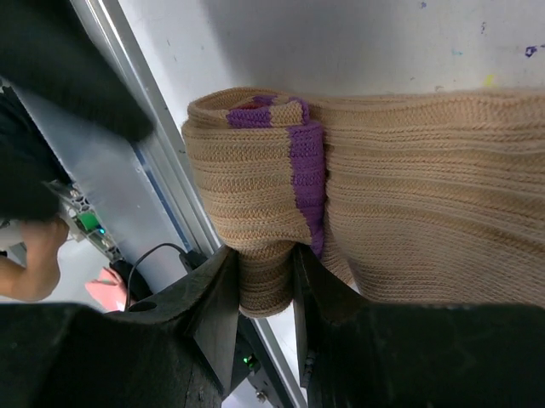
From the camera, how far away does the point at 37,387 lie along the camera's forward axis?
0.030 metres

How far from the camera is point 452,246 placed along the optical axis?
9.0cm

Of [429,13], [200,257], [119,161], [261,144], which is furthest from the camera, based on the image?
[119,161]

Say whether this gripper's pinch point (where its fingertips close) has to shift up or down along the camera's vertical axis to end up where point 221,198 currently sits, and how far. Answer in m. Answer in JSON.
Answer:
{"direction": "up", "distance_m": 0.020}

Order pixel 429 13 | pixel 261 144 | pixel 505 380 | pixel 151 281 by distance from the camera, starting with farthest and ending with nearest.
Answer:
pixel 151 281 → pixel 261 144 → pixel 429 13 → pixel 505 380

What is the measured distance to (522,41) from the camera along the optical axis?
6.8 cm

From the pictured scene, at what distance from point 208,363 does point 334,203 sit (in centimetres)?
6.2

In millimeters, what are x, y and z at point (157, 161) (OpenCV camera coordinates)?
(-91, -31, 250)

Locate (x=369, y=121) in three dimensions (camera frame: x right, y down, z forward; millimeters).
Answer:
(25, -22, 93)

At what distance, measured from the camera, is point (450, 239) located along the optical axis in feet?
0.291

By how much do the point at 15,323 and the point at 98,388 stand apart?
0.013 m

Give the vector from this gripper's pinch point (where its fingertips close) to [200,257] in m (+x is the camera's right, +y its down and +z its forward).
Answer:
(-0.064, 0.029, 0.143)

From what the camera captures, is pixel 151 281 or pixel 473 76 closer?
pixel 473 76

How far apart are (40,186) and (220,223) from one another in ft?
0.181

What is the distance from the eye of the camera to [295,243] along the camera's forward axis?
0.126 meters

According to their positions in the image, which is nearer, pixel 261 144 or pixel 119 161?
pixel 261 144

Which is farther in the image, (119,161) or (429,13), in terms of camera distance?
(119,161)

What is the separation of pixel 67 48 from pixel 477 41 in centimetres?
8.9

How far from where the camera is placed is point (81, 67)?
71 millimetres

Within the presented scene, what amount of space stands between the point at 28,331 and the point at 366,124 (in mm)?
86

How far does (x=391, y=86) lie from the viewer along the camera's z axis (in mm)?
93

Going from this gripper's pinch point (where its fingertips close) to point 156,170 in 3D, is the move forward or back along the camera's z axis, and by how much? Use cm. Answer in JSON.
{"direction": "forward", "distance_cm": 11.5}

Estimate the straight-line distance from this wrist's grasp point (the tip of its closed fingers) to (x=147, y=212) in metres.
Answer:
0.233

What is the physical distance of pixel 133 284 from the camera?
62.6 centimetres

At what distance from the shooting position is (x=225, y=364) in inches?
3.91

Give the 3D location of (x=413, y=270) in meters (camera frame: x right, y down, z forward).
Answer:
(0.042, 0.021, 0.104)

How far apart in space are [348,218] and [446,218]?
1.23 inches
